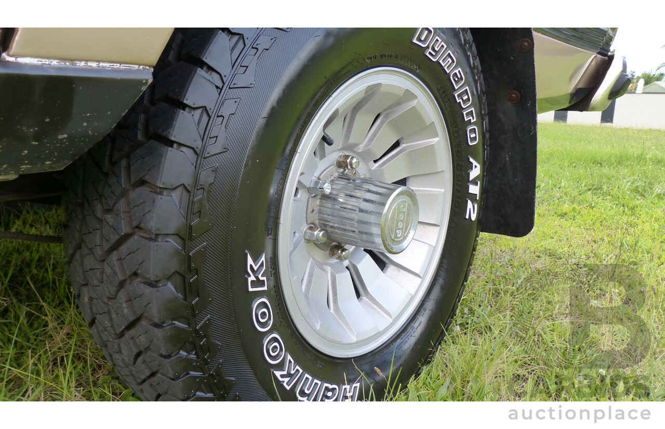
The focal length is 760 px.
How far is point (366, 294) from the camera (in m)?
1.24
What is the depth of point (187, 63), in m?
0.89
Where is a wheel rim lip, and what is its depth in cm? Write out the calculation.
Location: (287, 221)
Opposite edges: (329, 354), (381, 67)
Size in pixels = sqrt((381 - 329)^2 + (354 - 67)^2) = 292 px
Real size ≈ 40.0 cm
Depth = focal length * real size / size in pixels = 760 * 40.0 / 292 = 104.1 cm
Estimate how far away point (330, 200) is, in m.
1.11
